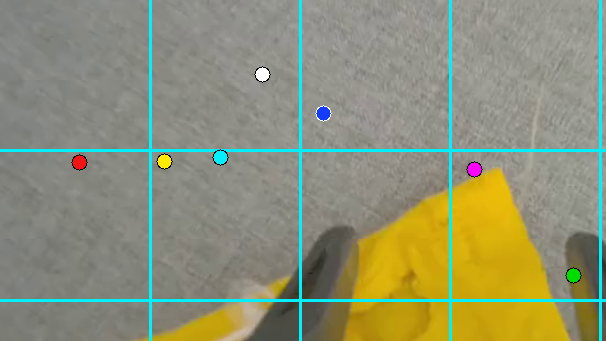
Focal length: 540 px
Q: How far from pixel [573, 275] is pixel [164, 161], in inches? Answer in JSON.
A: {"estimate_in": 3.7}
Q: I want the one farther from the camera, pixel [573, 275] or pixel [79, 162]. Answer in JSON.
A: {"estimate": "pixel [79, 162]"}
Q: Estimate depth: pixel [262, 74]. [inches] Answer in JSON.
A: {"estimate_in": 5.5}
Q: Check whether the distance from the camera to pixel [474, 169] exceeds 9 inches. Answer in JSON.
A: {"estimate": false}
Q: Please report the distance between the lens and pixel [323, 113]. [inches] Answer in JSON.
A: {"estimate_in": 5.3}
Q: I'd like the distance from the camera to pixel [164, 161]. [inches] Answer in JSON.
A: {"estimate_in": 5.4}
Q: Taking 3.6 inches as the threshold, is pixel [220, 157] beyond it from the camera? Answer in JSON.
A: {"estimate": true}
